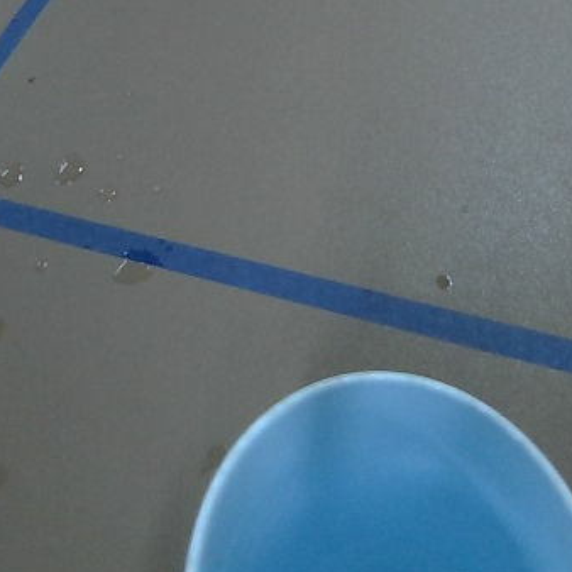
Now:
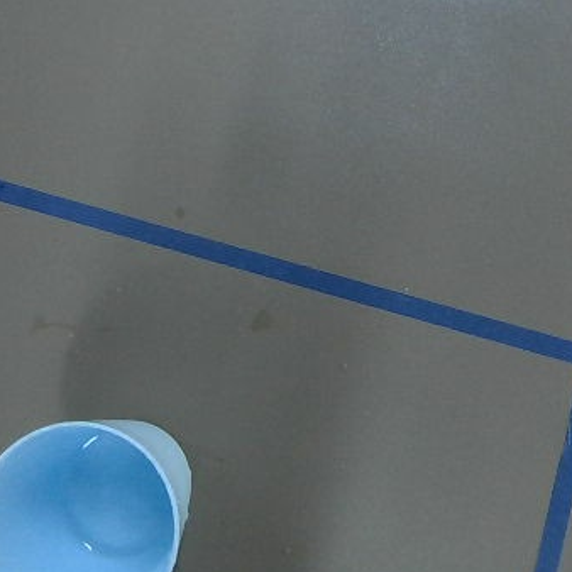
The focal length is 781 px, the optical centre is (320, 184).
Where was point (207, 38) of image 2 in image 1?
[453, 66]
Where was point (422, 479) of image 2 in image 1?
out of view
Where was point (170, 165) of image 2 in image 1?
[415, 216]
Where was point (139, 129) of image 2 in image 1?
[367, 172]
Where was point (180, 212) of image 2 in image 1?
[436, 280]
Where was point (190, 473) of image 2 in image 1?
out of view
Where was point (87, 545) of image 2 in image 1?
out of view
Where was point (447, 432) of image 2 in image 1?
out of view
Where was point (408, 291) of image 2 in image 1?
out of view
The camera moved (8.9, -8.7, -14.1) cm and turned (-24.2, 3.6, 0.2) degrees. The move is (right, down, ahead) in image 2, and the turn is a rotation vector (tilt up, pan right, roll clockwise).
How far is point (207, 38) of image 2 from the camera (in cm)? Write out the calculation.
In image 1: (453, 66)
Lens distortion: small
Corrected for the turn = (453, 66) rotated by (24.2, -3.6, -0.2) degrees = (420, -316)
Shift in y = -316 - 38 = -354 px
Pixels from centre = -316 - 184 = -500 px
Depth = (focal length × move down - pixels from centre × move ahead) / shift = (781 × (-8.7) - (-500) × (-14.1)) / (-354) = (-6794.7 - 7050) / (-354) = -13844.7 / (-354) = 39.1 cm
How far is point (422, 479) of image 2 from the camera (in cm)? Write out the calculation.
In image 1: out of view, so can't triangulate
Depth ≈ 35.8 cm
